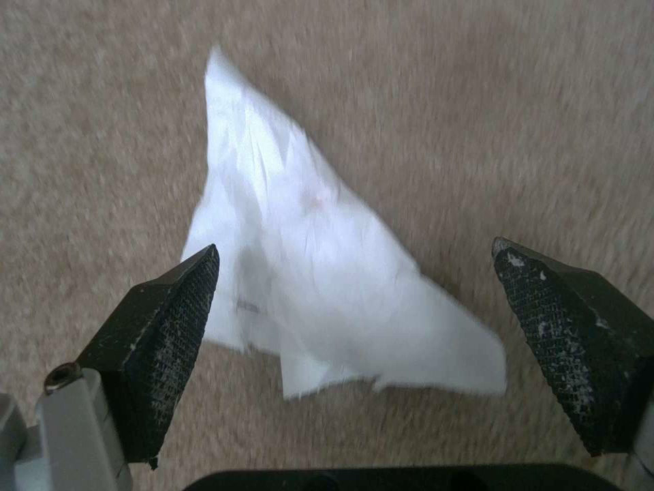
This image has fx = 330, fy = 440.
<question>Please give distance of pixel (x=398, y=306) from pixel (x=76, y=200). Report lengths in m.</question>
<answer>0.167 m</answer>
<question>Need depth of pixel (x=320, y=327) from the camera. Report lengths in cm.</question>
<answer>13.7 cm</answer>
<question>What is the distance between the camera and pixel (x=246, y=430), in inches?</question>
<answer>5.5 in</answer>
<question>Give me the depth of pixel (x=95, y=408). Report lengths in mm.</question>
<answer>66 mm</answer>
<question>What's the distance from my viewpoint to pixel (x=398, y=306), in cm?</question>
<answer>13.1 cm</answer>
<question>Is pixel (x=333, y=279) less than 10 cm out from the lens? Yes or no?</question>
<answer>no</answer>
